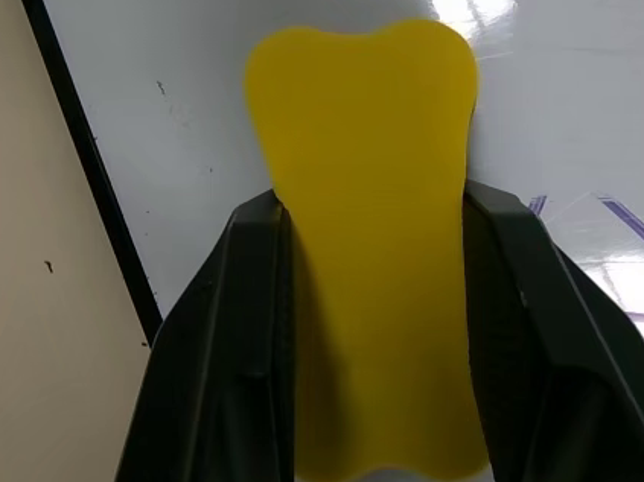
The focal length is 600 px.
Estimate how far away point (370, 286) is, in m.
0.09
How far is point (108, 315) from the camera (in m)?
0.12
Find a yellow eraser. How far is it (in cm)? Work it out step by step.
Pixel: (360, 116)
Edge pixels: (360, 35), (371, 468)
Span in the image = √((371 - 360)² + (468 - 35)²) = 433 px
Actual span ≈ 6.3 cm
Distance from the camera = focal length · actual span / span in the image = 600 · 6.3 / 433 = 8.7 cm
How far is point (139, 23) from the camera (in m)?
0.12
